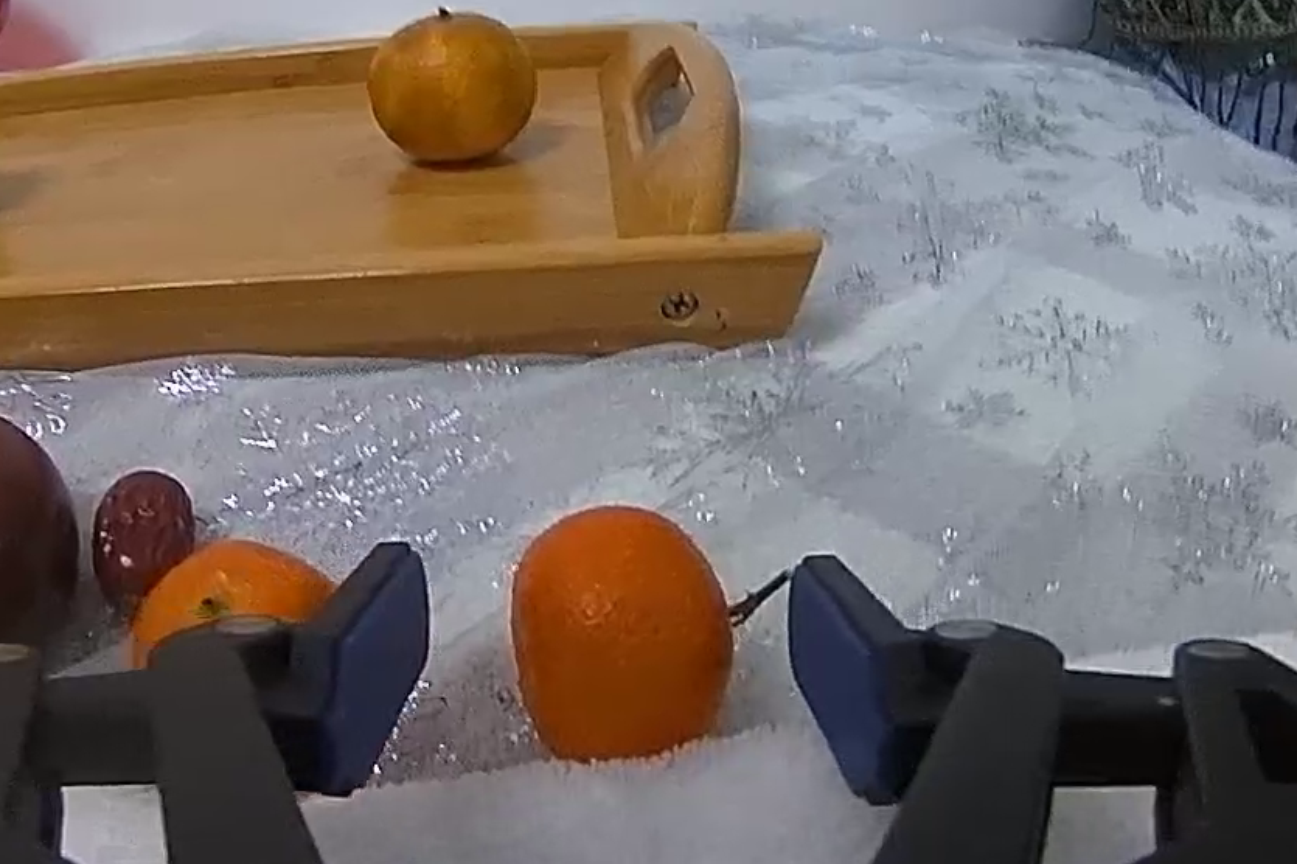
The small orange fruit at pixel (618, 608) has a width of 30 millimetres.
